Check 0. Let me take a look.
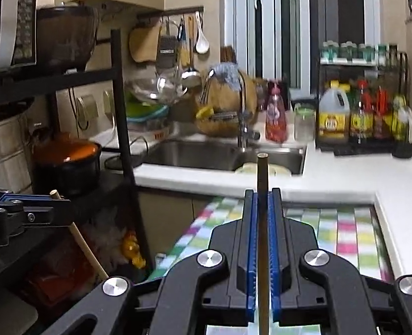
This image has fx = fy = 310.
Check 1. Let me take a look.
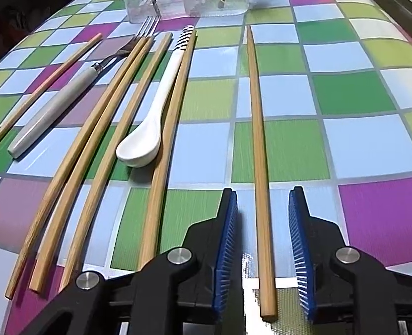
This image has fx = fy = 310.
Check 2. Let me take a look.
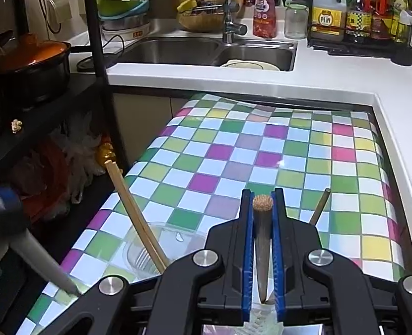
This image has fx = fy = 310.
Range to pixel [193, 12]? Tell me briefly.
The distance between the lens and pixel [193, 12] is 109.8cm.
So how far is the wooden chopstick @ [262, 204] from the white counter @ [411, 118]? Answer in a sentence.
As the crow flies, the wooden chopstick @ [262, 204] to the white counter @ [411, 118] is 66.4cm.
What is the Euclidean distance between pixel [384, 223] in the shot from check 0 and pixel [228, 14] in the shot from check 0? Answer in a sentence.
The straight-line distance between pixel [384, 223] in the shot from check 0 and pixel [228, 14] in the shot from check 0 is 122.2cm.
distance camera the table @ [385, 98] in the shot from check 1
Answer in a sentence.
The distance between the camera and the table @ [385, 98] in the shot from check 1 comes out to 16.4cm.
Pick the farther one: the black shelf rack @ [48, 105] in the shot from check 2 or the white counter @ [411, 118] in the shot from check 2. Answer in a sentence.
Of the black shelf rack @ [48, 105] in the shot from check 2 and the white counter @ [411, 118] in the shot from check 2, the one with the larger depth is the black shelf rack.
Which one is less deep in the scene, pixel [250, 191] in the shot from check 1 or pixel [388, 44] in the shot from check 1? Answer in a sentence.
Measured from the camera, the closer of pixel [250, 191] in the shot from check 1 and pixel [388, 44] in the shot from check 1 is pixel [250, 191] in the shot from check 1.
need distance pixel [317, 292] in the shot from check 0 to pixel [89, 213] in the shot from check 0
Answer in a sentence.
The actual distance between pixel [317, 292] in the shot from check 0 and pixel [89, 213] in the shot from check 0 is close to 89.3cm.
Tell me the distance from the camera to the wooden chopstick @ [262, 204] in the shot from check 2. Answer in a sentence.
In camera coordinates, the wooden chopstick @ [262, 204] in the shot from check 2 has a depth of 11.2cm.
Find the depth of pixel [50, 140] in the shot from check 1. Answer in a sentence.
Pixel [50, 140] in the shot from check 1 appears at a camera distance of 19.2cm.
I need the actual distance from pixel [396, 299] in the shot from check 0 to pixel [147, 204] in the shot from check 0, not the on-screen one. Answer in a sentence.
Pixel [147, 204] in the shot from check 0 lies at a distance from pixel [396, 299] in the shot from check 0 of about 109.8cm.
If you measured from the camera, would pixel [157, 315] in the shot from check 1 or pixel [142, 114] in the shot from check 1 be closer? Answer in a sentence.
Between pixel [157, 315] in the shot from check 1 and pixel [142, 114] in the shot from check 1, the one more in the foreground is pixel [157, 315] in the shot from check 1.
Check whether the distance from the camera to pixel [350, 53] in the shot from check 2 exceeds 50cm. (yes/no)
Yes.
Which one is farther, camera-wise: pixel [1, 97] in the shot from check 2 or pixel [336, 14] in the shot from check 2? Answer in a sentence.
Comparing pixel [336, 14] in the shot from check 2 and pixel [1, 97] in the shot from check 2, the more distant object is pixel [336, 14] in the shot from check 2.
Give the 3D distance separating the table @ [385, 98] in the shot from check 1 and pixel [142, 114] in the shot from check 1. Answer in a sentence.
Pixel [142, 114] in the shot from check 1 lies at a distance from the table @ [385, 98] in the shot from check 1 of about 15.7cm.
